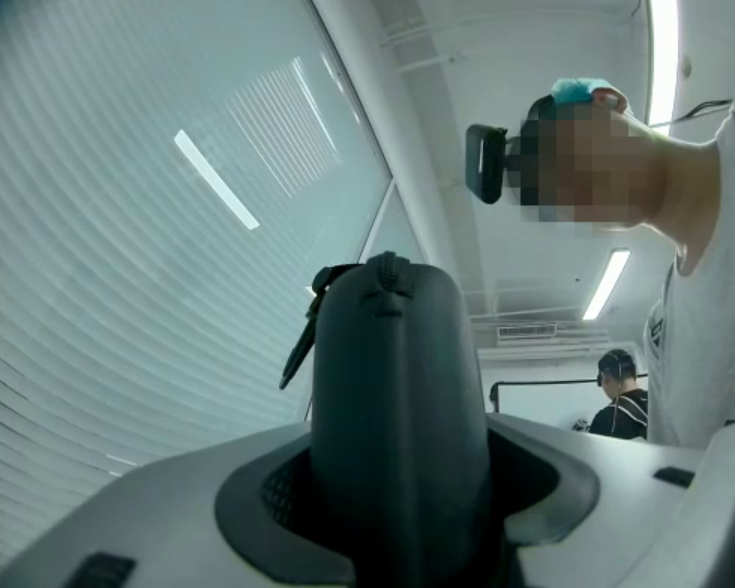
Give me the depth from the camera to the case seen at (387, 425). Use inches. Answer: 2.5 in.
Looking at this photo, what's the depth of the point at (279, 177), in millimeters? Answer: 507 mm.
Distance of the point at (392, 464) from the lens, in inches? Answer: 2.3 in.
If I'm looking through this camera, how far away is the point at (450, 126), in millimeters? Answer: 1533 mm.
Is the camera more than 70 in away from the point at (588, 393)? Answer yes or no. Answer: No.
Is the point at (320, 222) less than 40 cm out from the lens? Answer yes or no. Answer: No.
